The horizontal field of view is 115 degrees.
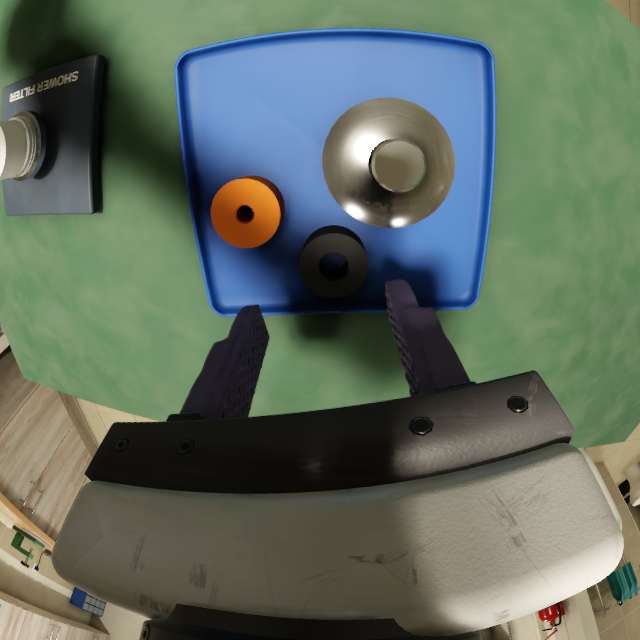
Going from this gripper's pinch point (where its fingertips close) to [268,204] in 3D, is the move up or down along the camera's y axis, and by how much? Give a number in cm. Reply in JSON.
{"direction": "up", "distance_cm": 6.7}

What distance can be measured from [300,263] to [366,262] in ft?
0.141

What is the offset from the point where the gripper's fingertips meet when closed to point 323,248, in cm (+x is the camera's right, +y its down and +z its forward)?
(0.0, -4.1, 4.8)

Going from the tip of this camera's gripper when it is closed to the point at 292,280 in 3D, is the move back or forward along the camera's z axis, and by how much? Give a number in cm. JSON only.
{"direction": "forward", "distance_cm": 8.3}

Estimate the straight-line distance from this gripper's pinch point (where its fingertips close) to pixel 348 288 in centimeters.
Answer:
6.6

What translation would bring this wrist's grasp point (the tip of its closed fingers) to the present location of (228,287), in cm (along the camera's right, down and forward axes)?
(-7.3, -2.1, 8.8)

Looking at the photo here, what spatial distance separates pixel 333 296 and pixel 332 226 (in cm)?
4.8

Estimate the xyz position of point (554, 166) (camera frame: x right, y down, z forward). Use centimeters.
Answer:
(18.2, -11.9, 18.1)

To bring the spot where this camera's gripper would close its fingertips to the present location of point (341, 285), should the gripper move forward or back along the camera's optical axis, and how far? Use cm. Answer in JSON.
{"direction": "forward", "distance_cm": 6.1}

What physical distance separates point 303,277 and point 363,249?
0.044 m

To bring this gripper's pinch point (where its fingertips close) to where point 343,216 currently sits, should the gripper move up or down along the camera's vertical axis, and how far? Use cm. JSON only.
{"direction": "up", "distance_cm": 6.6}

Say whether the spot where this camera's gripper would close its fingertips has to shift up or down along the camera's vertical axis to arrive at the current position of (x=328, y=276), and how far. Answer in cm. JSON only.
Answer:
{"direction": "up", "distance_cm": 2.5}

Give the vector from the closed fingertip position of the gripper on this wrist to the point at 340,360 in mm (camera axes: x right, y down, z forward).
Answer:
(16, 40, 125)

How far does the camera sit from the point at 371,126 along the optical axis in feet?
0.347

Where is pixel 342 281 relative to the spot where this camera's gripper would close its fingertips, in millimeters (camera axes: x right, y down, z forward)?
(13, -21, 59)

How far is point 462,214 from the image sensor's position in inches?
8.05

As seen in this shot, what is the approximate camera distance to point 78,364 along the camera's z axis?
0.298m

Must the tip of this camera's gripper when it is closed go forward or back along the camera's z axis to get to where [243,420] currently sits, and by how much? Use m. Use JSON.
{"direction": "back", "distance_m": 0.085}

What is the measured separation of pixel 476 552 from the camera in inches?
1.29

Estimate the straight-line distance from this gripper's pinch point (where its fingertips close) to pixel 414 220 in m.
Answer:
0.059
